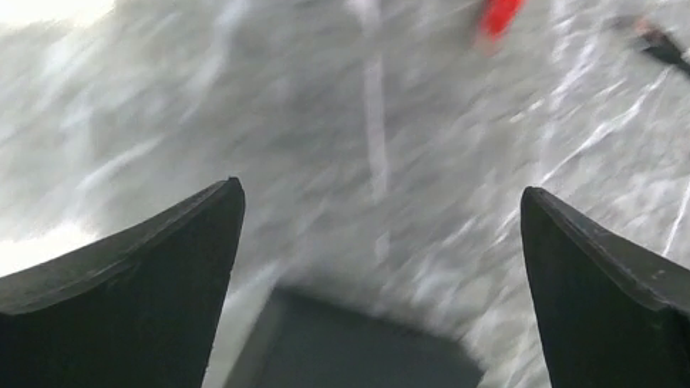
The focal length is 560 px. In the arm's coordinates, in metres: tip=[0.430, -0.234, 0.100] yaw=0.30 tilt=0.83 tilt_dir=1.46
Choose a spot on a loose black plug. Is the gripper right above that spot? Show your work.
Loose black plug: at (649, 39)
Where the gripper would land: (307, 147)
Gap right in the picture ≈ 0.173 m
Gap up in the picture ≈ 0.046 m
Picture right, in the arm's axes = (cos(yaw), sin(yaw)) = (cos(0.30), sin(0.30)) = (0.955, 0.296)
Picture up, in the arm's axes = (-sin(yaw), cos(yaw)) = (-0.296, 0.955)
Move = gap right × picture right + gap up × picture up = 0.173 × (0.955, 0.296) + 0.046 × (-0.296, 0.955) = (0.152, 0.095) m
Goal = tip + move = (0.430, -0.234) + (0.152, 0.095) = (0.582, -0.139) m
Length of the move = √(0.152² + 0.095²) = 0.179 m
Lined up (within 0.02 m)? 0.179 ≥ 0.02, so no
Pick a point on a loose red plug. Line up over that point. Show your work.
Loose red plug: at (504, 6)
Where the gripper would land: (307, 147)
Gap right in the picture ≈ 0.082 m
Gap up in the picture ≈ 0.057 m
Picture right, in the arm's axes = (cos(yaw), sin(yaw)) = (cos(0.30), sin(0.30)) = (0.955, 0.296)
Picture up, in the arm's axes = (-sin(yaw), cos(yaw)) = (-0.296, 0.955)
Move = gap right × picture right + gap up × picture up = 0.082 × (0.955, 0.296) + 0.057 × (-0.296, 0.955) = (0.061, 0.079) m
Goal = tip + move = (0.430, -0.234) + (0.061, 0.079) = (0.491, -0.155) m
Length of the move = √(0.061² + 0.079²) = 0.100 m
Already lined up (within 0.02 m)? 0.100 ≥ 0.02, so no
